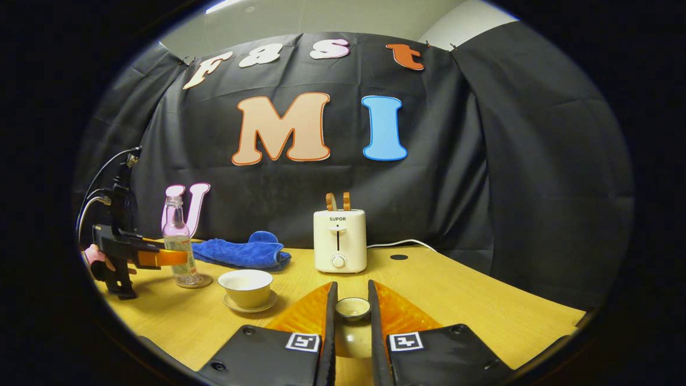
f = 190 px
Can you tell how far the teacup lid @ (352, 307) is from the camera?
A: 201 mm
B: 109 mm
C: 369 mm
D: 678 mm
Answer:
B
How far into the scene is pixel (235, 295), counting from the camera?
A: 199 mm
B: 316 mm
C: 80 mm
D: 126 mm
Answer:
A
As seen in the photo, which lies farther from the camera: pixel (241, 287) or pixel (208, 228)?
A: pixel (241, 287)
B: pixel (208, 228)
Answer:
B
From where this photo was taken, how far away is pixel (311, 241)?
A: 492 mm
B: 987 mm
C: 348 mm
D: 697 mm
Answer:
D
Next, the distance between the teacup lid @ (352, 307) and pixel (223, 137).
A: 843 mm
B: 1519 mm
C: 260 mm
D: 468 mm
Answer:
A
For this image, is the camera closer to pixel (283, 322) or not, when compared with pixel (495, 107)?
A: Yes
B: No
Answer:
A
Checking: how far is pixel (223, 137) from my camera right now?
A: 319 mm
B: 1375 mm
C: 154 mm
D: 663 mm
Answer:
D
